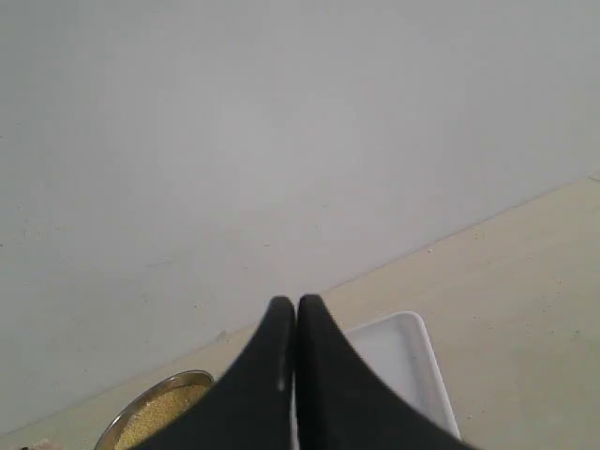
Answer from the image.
Please tell me whether the millet @ (155, 418) or the point at (415, 114) is farther from the camera.
=> the point at (415, 114)
how far the point at (246, 278) from the millet @ (155, 418)
=> 23.8 cm
Is the point at (211, 335) set back farther from the camera than the tray @ (398, 361)? (yes/no)
=> yes
Between the tray @ (398, 361) and the point at (415, 114), how far is it?
=> 32.7 cm
Report the depth value at the point at (18, 197).
=> 65.8 cm
depth from camera for the point at (82, 360)
=> 74.2 cm
